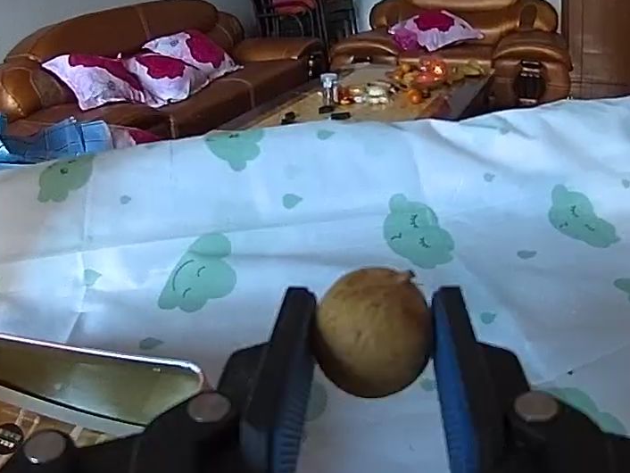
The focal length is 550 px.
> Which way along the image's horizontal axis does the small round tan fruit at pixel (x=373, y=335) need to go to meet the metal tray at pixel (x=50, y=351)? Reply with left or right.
left
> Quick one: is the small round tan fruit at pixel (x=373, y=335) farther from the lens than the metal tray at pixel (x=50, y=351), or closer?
closer
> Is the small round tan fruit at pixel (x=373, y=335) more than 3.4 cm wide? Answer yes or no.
no
